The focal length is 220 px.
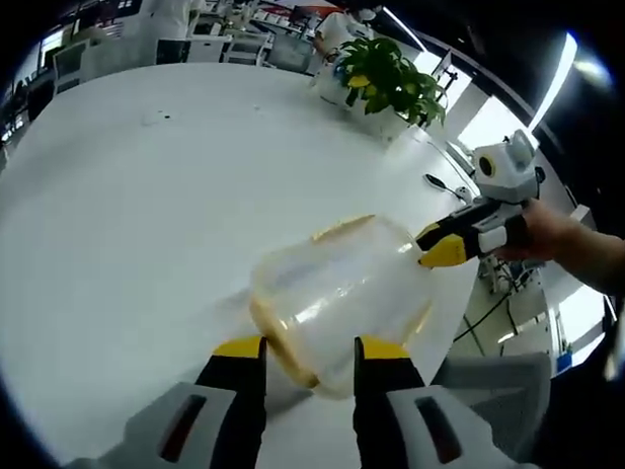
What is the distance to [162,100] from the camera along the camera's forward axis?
32.9 centimetres

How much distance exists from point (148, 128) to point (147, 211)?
0.681 feet

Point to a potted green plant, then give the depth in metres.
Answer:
[392,79], 0.458 metres

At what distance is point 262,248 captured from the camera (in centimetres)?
22.8

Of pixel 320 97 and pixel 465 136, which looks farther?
pixel 465 136

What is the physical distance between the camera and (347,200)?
0.35 meters

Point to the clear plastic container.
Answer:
(336, 292)

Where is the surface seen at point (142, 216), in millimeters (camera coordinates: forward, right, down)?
(184, -190, -21)

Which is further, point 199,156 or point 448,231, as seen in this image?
point 199,156

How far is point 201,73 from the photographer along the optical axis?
50.4 centimetres

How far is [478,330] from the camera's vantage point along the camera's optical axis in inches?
60.94

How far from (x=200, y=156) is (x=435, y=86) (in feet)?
2.05

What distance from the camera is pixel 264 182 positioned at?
290 mm

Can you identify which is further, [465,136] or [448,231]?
[465,136]

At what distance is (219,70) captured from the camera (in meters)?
0.57

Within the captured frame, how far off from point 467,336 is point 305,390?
210.3 cm

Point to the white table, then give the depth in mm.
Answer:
(134, 201), 187 mm

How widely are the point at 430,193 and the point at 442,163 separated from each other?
22.37 inches

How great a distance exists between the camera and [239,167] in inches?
11.40

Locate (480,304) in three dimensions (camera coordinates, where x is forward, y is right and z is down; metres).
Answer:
(1.788, 1.912, 0.785)
